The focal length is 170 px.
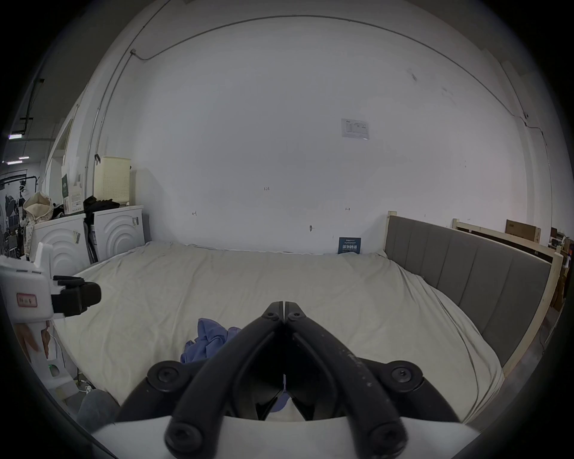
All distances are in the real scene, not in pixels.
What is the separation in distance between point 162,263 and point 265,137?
1123 mm

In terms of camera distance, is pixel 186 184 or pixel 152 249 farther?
pixel 186 184

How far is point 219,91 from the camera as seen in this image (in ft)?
3.618

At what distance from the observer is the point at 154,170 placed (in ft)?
4.214

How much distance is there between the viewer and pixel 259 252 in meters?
1.181

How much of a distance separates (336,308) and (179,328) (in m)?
0.519

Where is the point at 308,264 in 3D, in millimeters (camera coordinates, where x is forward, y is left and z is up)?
(973, -125, -202)

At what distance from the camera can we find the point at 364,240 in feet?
4.008

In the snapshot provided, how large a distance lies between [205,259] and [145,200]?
1.162 metres

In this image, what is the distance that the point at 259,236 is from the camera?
1.287m

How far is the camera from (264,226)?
1271mm

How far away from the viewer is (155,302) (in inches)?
18.46

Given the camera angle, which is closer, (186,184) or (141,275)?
(141,275)

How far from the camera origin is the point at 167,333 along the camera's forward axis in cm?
35.3

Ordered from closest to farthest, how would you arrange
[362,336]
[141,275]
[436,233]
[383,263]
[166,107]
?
[362,336] → [436,233] → [141,275] → [383,263] → [166,107]

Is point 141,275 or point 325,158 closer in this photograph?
point 141,275

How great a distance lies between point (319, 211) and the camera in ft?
4.002

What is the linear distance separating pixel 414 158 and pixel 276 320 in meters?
1.583

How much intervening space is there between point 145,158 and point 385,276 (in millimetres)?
2273

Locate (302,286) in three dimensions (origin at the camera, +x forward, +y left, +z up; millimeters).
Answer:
(704, -67, -243)

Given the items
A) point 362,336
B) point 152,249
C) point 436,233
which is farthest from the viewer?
point 152,249

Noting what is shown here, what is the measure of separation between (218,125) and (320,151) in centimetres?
86.7

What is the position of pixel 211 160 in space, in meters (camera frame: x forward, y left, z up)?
(1.224, 0.616, 0.565)
